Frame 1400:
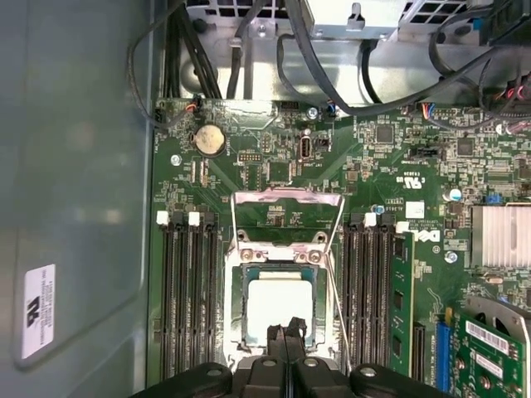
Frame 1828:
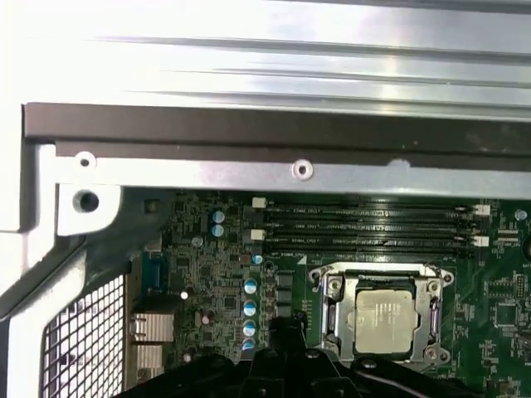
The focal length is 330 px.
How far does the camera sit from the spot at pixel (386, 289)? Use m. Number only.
0.224
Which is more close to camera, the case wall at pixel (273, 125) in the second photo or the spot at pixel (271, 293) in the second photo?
case wall at pixel (273, 125) in the second photo
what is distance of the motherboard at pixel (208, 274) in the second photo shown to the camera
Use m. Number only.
0.227
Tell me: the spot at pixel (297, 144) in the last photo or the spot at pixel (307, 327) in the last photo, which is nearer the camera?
spot at pixel (297, 144) in the last photo
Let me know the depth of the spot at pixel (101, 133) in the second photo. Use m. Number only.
0.074
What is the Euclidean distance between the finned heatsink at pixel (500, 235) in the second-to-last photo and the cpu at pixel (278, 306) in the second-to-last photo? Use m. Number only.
0.160
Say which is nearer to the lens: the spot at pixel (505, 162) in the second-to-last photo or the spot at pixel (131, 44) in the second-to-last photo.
spot at pixel (131, 44) in the second-to-last photo
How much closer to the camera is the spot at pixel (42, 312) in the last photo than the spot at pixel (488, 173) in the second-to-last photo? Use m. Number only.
0.145
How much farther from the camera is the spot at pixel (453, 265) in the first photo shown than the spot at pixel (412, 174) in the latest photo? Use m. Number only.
0.154
